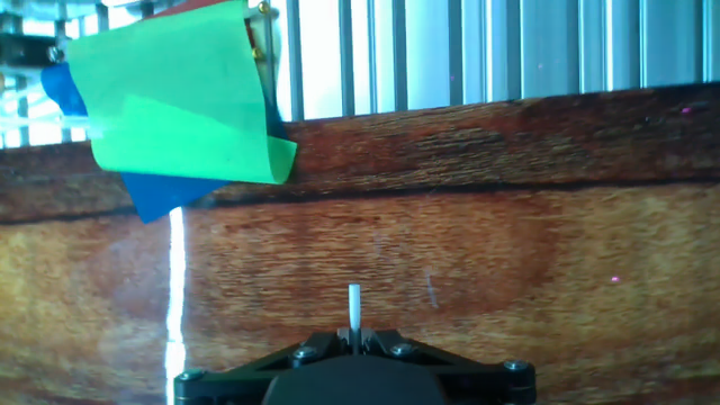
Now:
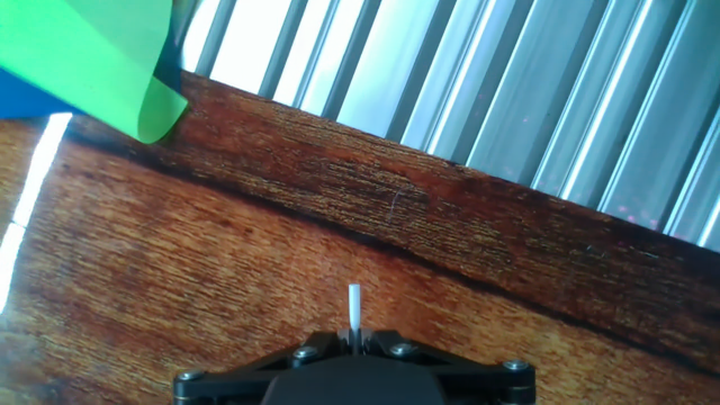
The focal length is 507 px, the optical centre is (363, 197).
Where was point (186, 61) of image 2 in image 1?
[283, 115]
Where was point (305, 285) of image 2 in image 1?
[435, 241]
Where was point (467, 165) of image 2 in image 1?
[523, 98]
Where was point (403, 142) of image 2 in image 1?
[465, 102]
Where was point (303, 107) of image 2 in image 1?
[379, 110]
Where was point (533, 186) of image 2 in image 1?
[582, 91]
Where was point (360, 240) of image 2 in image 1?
[464, 190]
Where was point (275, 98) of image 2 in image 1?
[356, 113]
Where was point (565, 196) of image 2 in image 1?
[610, 88]
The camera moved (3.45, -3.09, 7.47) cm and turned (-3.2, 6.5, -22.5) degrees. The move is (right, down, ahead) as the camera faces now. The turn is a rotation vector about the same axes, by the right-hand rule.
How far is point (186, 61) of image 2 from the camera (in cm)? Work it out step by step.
Match in image 1: (283, 115)
Lens distortion: small
Corrected for the turn = (283, 115) rotated by (3.2, -6.5, 22.5) degrees = (268, 48)
Parallax in x = 268 − 186 = 82 px
Pixels from centre = 268 − 363 = -95 px
Depth = (focal length × move right − pixels from centre × move ahead) ÷ parallax = (507 × 3.45 − (-95) × 7.47) ÷ 82 = (1749.15 − (-709.65)) ÷ 82 = 2458.8 ÷ 82 = 30.0 cm
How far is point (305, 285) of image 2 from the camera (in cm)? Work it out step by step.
Match in image 1: (435, 241)
Lens distortion: small
Corrected for the turn = (435, 241) rotated by (3.2, -6.5, 22.5) degrees = (362, 226)
Parallax in y = 226 − 285 = -59 px
Pixels from centre = 226 − 197 = 29 px
Depth = (focal length × move down − pixels from centre × move ahead) ÷ parallax = (507 × (-3.09) − 29 × 7.47) ÷ (-59) = (-1566.63 − 216.63) ÷ (-59) = -1783.26 ÷ (-59) = 30.2 cm
